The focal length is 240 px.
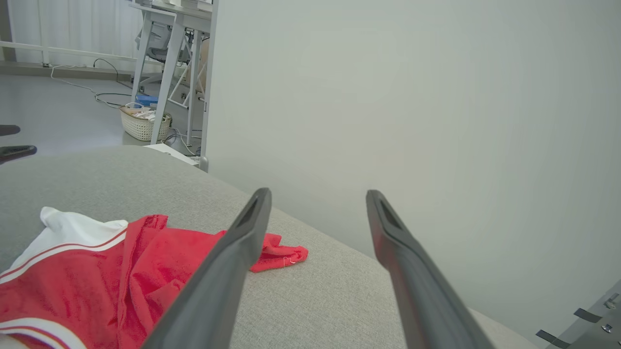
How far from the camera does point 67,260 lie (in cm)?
26.9

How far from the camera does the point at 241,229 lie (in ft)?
0.279

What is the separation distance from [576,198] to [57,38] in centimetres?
360.3

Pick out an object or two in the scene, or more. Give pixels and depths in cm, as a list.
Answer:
- garment [96,271]: 27.2 cm

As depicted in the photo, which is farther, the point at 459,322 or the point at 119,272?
the point at 119,272

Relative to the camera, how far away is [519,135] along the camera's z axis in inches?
17.56

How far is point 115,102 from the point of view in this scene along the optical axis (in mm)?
1988

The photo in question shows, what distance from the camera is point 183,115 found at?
211.1cm

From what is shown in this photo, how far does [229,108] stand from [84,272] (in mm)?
650

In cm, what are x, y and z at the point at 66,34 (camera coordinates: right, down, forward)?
(-234.7, -136.7, 214.7)

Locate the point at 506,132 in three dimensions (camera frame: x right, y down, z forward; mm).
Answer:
(386, -84, 455)

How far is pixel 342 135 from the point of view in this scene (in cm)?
63.1

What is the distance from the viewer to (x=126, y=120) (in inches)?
57.45

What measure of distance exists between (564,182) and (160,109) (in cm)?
155.1

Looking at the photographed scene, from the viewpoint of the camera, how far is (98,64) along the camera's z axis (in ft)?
8.134

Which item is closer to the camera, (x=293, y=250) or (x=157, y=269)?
(x=157, y=269)

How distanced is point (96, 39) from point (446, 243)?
3516mm

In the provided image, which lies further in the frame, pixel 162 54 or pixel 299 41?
pixel 162 54
